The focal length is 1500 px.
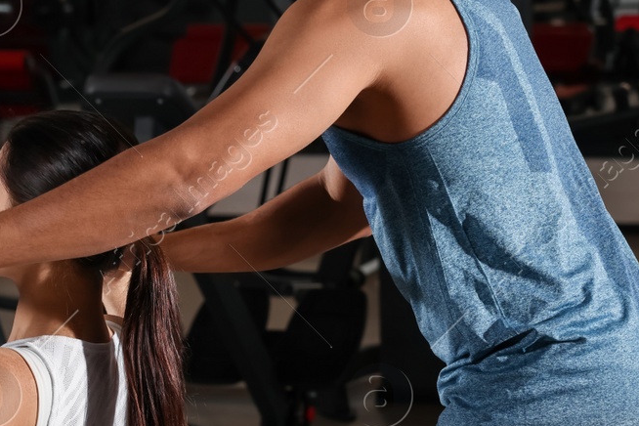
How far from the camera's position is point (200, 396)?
5.13 metres

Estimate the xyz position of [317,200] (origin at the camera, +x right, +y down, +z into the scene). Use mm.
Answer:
(-4, -16, 1989)

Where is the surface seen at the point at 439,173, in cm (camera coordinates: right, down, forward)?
(13, -4, 160)

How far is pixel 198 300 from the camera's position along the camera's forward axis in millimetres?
6720

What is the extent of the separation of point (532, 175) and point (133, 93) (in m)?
2.47

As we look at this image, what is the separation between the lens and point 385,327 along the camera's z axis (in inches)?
200

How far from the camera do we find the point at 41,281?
160cm

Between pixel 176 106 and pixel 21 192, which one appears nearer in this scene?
pixel 21 192

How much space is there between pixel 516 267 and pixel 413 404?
3622 mm

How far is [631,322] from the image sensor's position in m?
1.68

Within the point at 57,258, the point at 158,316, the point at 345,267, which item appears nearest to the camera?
the point at 57,258

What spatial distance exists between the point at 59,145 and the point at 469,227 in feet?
1.49

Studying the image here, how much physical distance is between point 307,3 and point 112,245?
326mm

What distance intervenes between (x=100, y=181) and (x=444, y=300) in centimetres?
45

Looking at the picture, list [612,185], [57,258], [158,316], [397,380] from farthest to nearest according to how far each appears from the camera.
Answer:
1. [612,185]
2. [397,380]
3. [158,316]
4. [57,258]

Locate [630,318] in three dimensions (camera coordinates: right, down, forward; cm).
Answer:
(34, 12, 168)

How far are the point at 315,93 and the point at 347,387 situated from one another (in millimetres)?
3579

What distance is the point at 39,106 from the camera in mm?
8017

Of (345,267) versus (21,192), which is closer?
(21,192)

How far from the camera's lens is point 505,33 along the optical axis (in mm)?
1632

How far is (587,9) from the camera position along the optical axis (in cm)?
782

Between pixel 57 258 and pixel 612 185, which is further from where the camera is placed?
pixel 612 185

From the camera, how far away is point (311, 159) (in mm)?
8207
